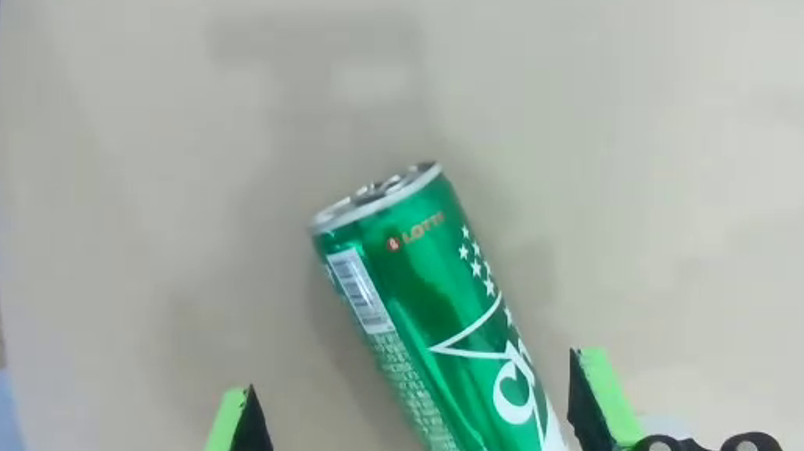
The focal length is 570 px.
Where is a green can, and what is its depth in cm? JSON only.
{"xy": [397, 245], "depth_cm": 16.7}
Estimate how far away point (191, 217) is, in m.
0.214
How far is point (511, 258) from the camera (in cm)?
22.3
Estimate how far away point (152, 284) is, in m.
0.218
